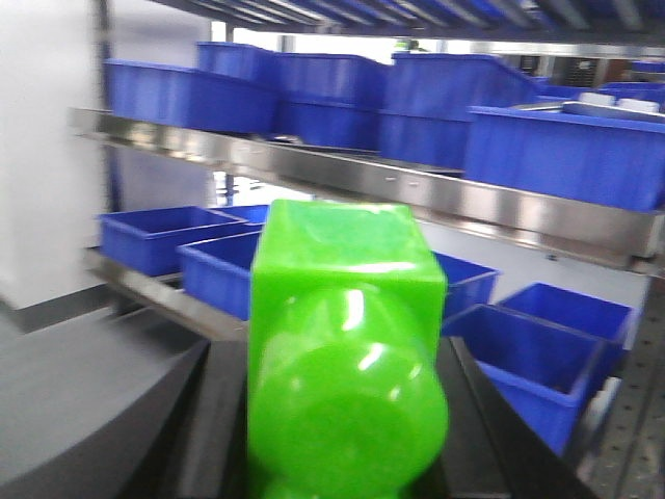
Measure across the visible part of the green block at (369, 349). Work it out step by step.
Actual size ≈ 3.4 cm
Endpoints: (248, 349), (437, 349)
Size in the image = 437 - 248 = 189 px
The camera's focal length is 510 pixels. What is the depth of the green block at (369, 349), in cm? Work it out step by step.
Depth = focal length · actual size / size in the image = 510 · 3.4 / 189 = 9.2 cm
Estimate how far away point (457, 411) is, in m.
0.090
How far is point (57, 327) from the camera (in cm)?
213.4
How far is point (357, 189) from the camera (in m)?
1.200
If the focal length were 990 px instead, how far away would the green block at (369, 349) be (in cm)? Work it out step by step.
Depth = focal length · actual size / size in the image = 990 · 3.4 / 189 = 17.8 cm
